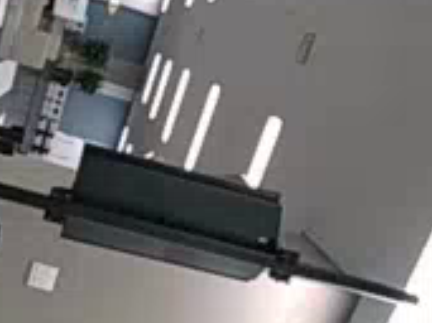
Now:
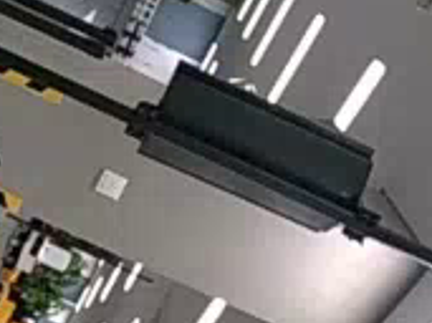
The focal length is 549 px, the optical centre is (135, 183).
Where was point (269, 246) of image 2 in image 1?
[210, 307]
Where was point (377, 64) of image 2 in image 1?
[274, 120]
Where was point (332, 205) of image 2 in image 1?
[253, 252]
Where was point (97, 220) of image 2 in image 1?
[36, 315]
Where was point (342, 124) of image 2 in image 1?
[253, 180]
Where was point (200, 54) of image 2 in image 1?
[114, 139]
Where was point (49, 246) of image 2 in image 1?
out of view
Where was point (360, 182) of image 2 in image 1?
[274, 226]
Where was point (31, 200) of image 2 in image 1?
out of view
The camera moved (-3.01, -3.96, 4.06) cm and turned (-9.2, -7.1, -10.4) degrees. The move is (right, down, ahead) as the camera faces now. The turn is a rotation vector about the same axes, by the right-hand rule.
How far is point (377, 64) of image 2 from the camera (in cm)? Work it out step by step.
Match in image 1: (274, 120)
Lens distortion: small
Without the rotation = (274, 120) rotated by (9.2, 7.1, 10.4) degrees = (372, 59)
Shift in x = 372 - 377 = -5 px, too small to triangulate
Depth by eye: about 402.5 cm
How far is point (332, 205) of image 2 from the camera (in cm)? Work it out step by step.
Match in image 1: (253, 252)
Lens distortion: small
Without the rotation = (253, 252) rotated by (9.2, 7.1, 10.4) degrees = (318, 192)
Shift in x = 318 - 332 = -14 px
Pixels from centre = 318 - 135 = 183 px
Depth = (focal length * move right - pixels from centre * move ahead) / shift = (549 * (-3.01) - 183 * 4.06) / (-14) = (-1652.49 - 742.98) / (-14) = -2395.47 / (-14) = 171.1 cm
